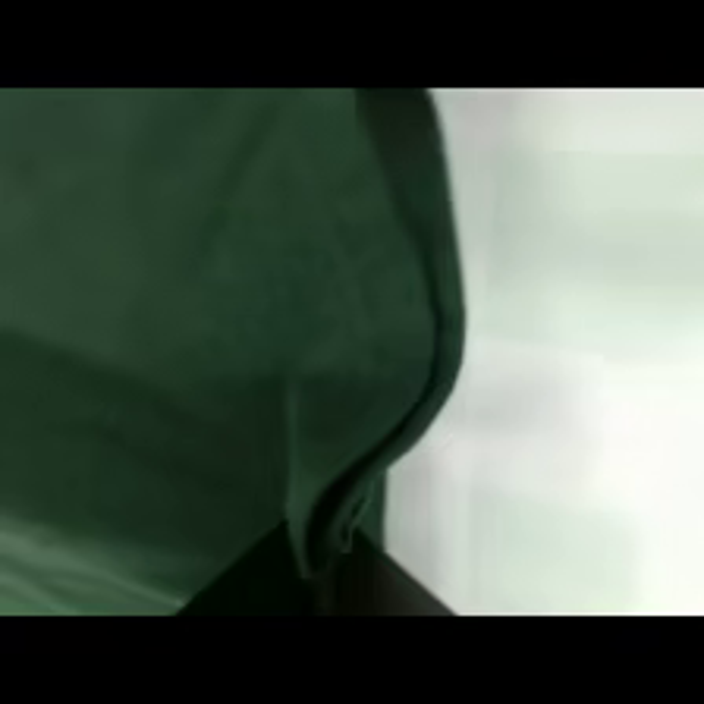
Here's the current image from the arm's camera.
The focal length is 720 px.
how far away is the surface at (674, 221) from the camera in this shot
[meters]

Maybe 0.139 m.

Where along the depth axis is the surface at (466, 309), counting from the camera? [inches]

Approximately 6.6 in.

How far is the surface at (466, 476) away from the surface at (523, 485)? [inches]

Best guess: 0.6 in.

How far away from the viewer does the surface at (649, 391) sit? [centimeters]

Roughly 15.9 cm.

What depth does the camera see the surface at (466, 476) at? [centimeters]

19.5 cm.

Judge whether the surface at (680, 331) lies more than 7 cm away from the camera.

yes

